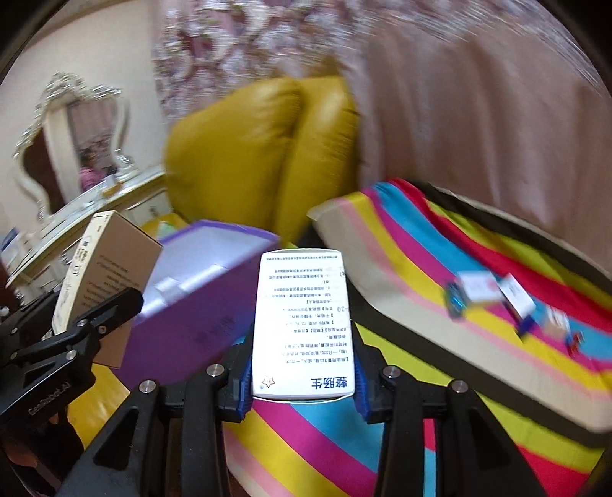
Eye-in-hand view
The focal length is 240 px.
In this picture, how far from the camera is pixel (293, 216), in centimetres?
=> About 40.7 centimetres.
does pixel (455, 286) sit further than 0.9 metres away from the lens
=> no
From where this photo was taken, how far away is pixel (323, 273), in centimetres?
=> The camera is 10.1 centimetres from pixel (323, 273).
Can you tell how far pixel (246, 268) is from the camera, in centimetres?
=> The depth is 29.7 centimetres.
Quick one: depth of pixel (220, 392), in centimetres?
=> Estimated at 6.7 centimetres.
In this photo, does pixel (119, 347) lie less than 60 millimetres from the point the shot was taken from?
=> no
